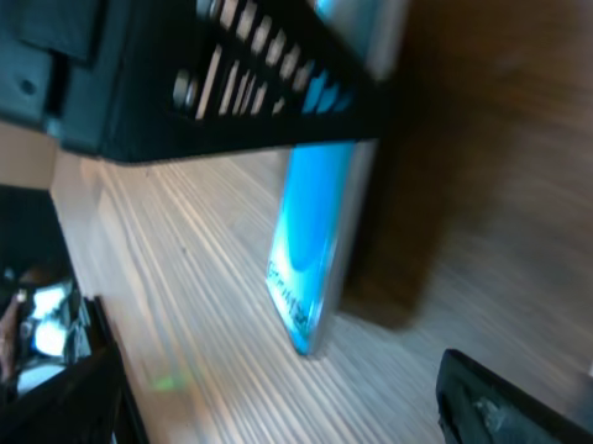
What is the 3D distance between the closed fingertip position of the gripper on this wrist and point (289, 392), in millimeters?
122

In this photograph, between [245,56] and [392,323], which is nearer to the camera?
[245,56]

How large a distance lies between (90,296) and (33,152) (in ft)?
1.19

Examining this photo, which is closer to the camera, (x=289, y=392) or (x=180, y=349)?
(x=289, y=392)

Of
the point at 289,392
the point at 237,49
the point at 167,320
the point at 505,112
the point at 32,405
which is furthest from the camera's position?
the point at 167,320

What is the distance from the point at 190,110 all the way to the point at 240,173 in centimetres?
14.7

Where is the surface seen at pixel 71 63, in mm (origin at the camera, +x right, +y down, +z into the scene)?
(-48, -34, 83)

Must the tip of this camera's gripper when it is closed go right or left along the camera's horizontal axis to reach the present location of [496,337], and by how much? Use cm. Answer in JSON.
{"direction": "right", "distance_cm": 6.7}

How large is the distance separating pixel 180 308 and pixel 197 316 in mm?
27

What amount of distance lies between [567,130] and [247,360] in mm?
191

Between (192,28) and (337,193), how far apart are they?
67 millimetres

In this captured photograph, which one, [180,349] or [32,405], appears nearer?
[32,405]

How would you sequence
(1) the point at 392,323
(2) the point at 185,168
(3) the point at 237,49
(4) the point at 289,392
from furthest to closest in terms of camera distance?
(2) the point at 185,168
(4) the point at 289,392
(1) the point at 392,323
(3) the point at 237,49

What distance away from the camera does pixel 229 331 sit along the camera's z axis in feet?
0.82

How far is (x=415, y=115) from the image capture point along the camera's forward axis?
15.2 cm

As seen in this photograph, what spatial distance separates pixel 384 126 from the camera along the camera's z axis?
12.4cm

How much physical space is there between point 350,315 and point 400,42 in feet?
0.37

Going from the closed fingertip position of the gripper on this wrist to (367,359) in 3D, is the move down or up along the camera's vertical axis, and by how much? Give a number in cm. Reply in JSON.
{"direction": "down", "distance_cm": 2.2}

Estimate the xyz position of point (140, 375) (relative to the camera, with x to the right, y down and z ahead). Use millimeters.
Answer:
(-147, 145, 370)

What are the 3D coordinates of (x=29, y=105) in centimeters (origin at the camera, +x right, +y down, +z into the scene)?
(-5.8, -2.5, 8.4)

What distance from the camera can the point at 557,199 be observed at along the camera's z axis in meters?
0.12

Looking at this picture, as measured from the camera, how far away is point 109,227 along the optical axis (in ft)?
1.48

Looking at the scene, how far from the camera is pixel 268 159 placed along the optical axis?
8.70 inches

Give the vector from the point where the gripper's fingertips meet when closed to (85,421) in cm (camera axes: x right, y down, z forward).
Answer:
(-3.8, 0.5, -1.8)

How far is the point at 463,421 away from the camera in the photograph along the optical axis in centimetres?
8.4

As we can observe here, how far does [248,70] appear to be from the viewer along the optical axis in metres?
0.10

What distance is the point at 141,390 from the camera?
1.201 ft
